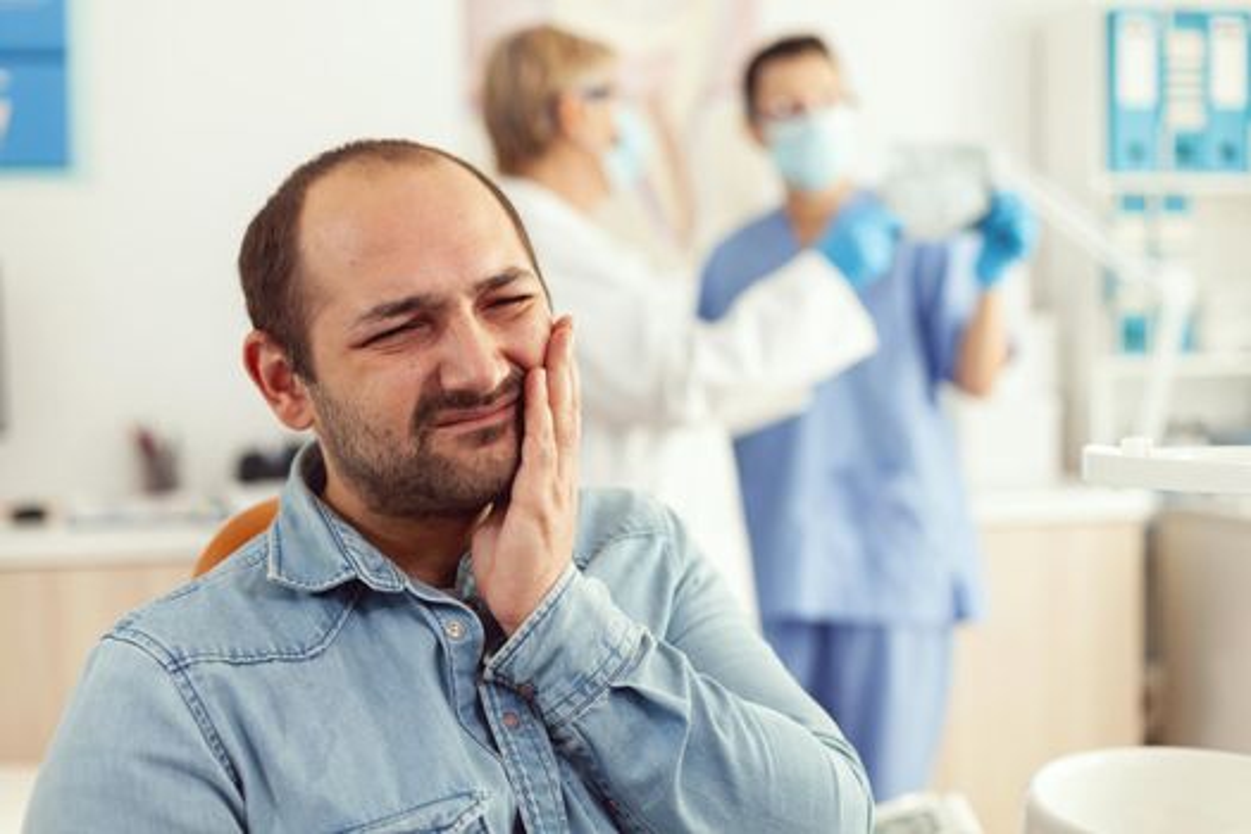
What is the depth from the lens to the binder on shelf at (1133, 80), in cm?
301.4
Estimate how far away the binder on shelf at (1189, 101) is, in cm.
303.1
